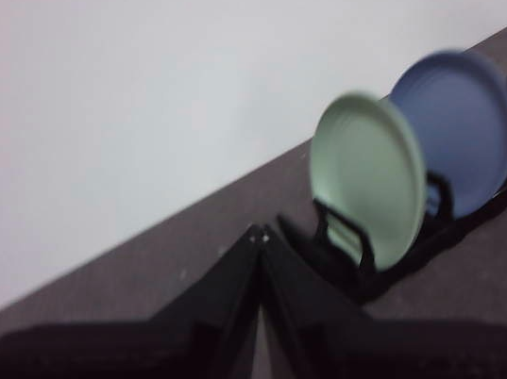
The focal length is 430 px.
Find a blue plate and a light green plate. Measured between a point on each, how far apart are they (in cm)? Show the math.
Blue plate: pixel (454, 96), depth: about 50.4 cm
Light green plate: pixel (368, 171), depth: about 48.7 cm
Gap across the image: about 13.6 cm
Depth gap = 50.4 - 48.7 = 1.7 cm
Straight-line distance = sqrt(gap across the image^2 + depth gap^2) = sqrt(13.6^2 + 1.7^2) = 13.7 cm
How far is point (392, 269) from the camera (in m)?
0.447
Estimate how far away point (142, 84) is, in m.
0.721
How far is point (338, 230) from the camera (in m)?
0.502
